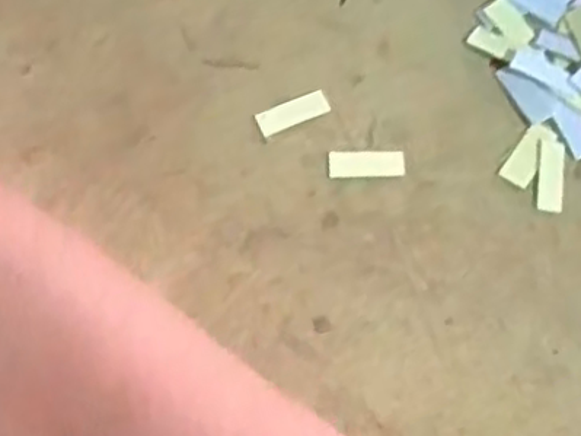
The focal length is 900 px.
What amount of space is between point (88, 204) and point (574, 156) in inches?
7.10

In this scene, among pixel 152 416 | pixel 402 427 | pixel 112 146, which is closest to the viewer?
pixel 152 416

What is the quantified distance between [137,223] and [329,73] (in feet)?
0.30

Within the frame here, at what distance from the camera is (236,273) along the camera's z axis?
0.32 m

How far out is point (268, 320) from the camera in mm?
313

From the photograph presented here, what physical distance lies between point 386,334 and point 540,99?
109 mm

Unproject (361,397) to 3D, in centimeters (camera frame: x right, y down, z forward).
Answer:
(2.4, 6.0, 30.2)

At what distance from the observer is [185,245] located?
0.32m

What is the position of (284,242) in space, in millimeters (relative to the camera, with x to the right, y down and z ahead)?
(-2, 9, 323)

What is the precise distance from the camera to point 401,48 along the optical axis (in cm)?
35.2

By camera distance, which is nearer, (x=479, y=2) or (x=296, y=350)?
(x=296, y=350)

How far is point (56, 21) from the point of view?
342 mm

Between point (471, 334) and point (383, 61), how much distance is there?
0.367ft

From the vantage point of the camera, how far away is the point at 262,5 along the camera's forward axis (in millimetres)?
351

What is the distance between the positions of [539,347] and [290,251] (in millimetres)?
92

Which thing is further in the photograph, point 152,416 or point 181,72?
point 181,72

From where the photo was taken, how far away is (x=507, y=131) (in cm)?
33.8

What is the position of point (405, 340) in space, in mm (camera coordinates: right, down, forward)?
(39, 42, 308)

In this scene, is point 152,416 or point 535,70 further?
point 535,70

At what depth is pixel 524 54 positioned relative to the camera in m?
0.34

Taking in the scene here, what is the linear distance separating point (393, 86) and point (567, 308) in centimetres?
10.5

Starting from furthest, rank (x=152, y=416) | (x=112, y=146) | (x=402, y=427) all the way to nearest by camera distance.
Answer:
(x=112, y=146) → (x=402, y=427) → (x=152, y=416)

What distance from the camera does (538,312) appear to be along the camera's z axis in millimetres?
311
